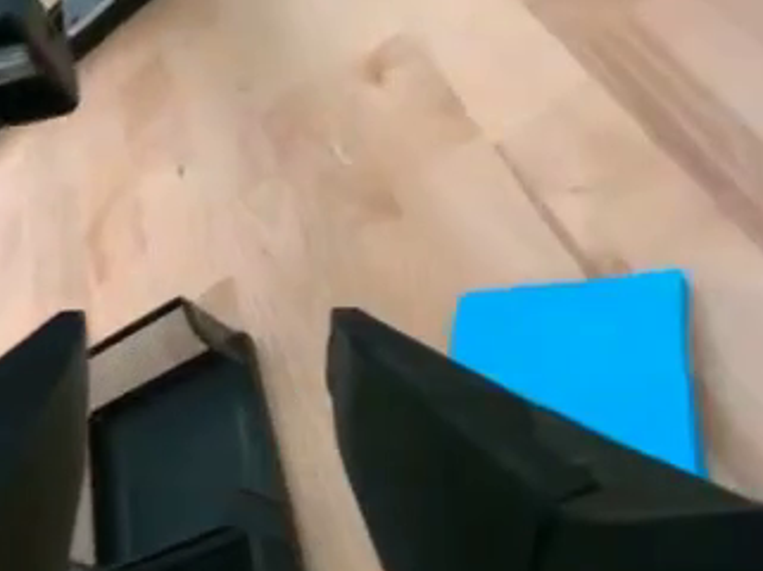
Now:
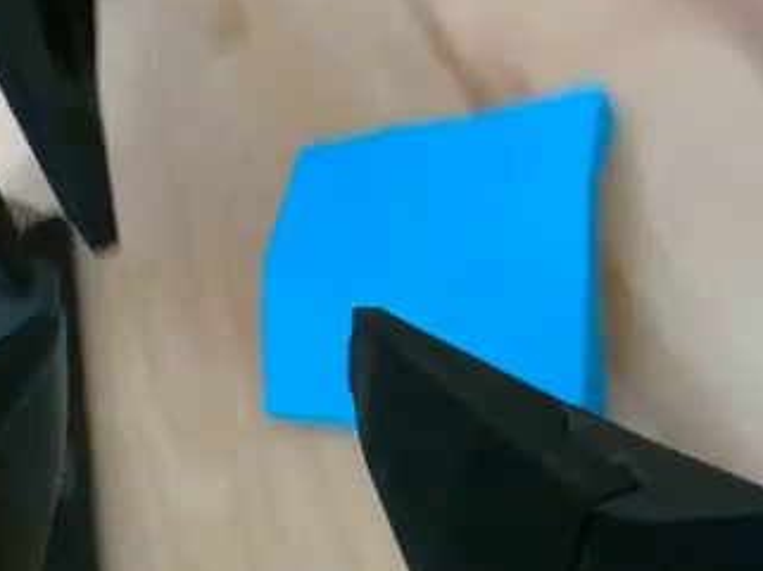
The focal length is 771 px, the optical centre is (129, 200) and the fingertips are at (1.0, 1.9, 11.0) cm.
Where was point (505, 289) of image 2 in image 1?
[629, 397]
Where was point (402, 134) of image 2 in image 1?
[537, 290]
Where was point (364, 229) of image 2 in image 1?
[520, 353]
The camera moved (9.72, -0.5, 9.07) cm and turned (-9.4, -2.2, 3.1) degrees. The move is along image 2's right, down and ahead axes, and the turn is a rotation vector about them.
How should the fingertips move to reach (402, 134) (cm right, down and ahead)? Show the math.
Same point in image 1: (537, 290)
Lens distortion: small
With the camera's turn undone = (537, 290) rotated by (9.4, 2.2, -3.1) degrees = (575, 140)
Shift in x = 575 − 402 = 173 px
Pixels from centre = 575 − 129 = 446 px
Depth = (focal length × move right − pixels from centre × move ahead) / shift = (771 × 9.72 − 446 × 9.07) / 173 = (7494.12 − 4045.22) / 173 = 3448.9 / 173 = 19.9 cm
Right of the camera = (x − centre x) × depth / focal length = (402 − 129) × 19.9 / 771 = 7.0 cm
Down from the camera = (y − centre y) × depth / focal length = (134 − 200) × 19.9 / 771 = -1.7 cm
Offset = (right, down, depth) − fingertips = (7.0, -1.7, 19.9) − (1.0, 1.9, 11.0) = (6.0, -3.6, 8.9) cm
Would the fingertips close on that exact spot? no
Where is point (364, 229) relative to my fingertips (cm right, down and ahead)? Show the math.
Same point in image 1: (520, 353)
Lens distortion: small
With the camera's turn undone = (520, 353) rotated by (9.4, 2.2, -3.1) degrees = (555, 204)
Shift in x = 555 − 364 = 191 px
Pixels from centre = 555 − 129 = 426 px
Depth = (focal length × move right − pixels from centre × move ahead) / shift = (771 × 9.72 − 426 × 9.07) / 191 = (7494.12 − 3863.82) / 191 = 3630.3 / 191 = 19.0 cm
Right of the camera = (x − centre x) × depth / focal length = (364 − 129) × 19.0 / 771 = 5.8 cm
Down from the camera = (y − centre y) × depth / focal length = (229 − 200) × 19.0 / 771 = 0.7 cm
Offset = (right, down, depth) − fingertips = (5.8, 0.7, 19.0) − (1.0, 1.9, 11.0) = (4.8, -1.2, 8.0) cm
Would the fingertips close on that exact spot? no
